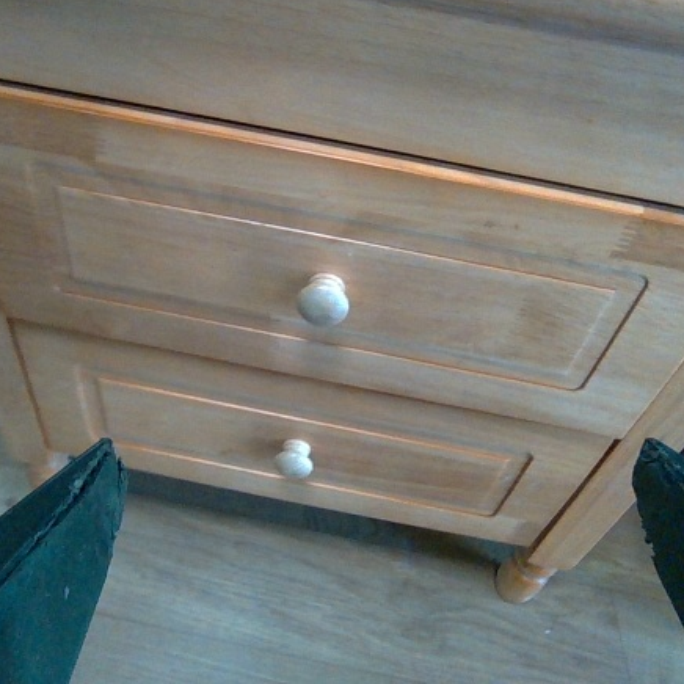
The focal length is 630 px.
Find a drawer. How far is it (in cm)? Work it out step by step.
Pixel: (204, 421)
Endpoints: (33, 388), (570, 493)
Apparent size = √((570 − 33)² + (493 − 388)²) = 547 px
Real size ≈ 35.7 cm
Depth = focal length × real size / apparent size = 630 × 35.7 / 547 = 41.1 cm
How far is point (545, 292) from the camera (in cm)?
29.0
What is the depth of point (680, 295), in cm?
28.4
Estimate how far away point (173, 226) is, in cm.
29.3
